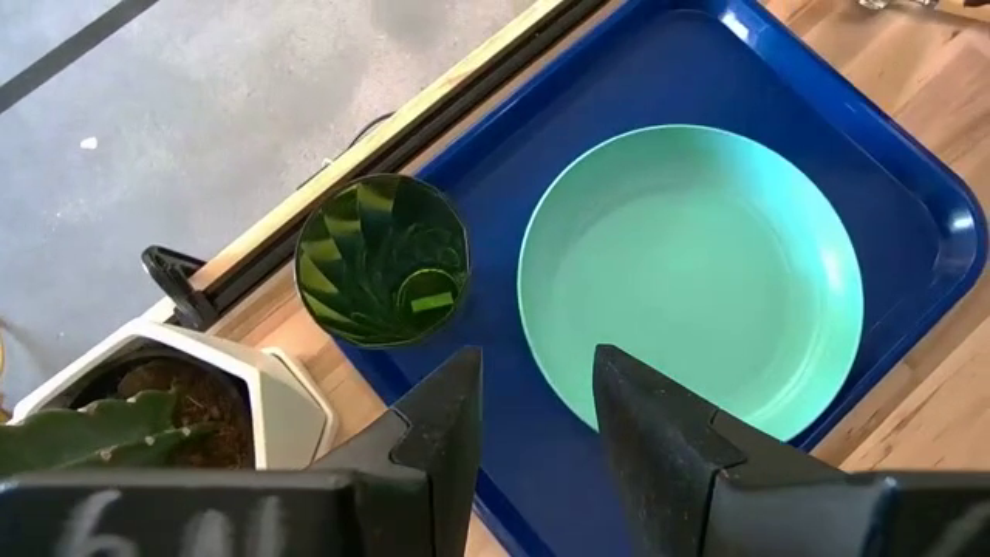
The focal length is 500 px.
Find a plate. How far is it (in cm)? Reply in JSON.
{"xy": [692, 282], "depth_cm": 40.6}
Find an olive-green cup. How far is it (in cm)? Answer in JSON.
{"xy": [382, 279], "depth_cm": 36.8}
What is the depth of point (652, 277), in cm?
40.8
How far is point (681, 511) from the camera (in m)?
0.068
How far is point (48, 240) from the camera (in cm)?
132.5
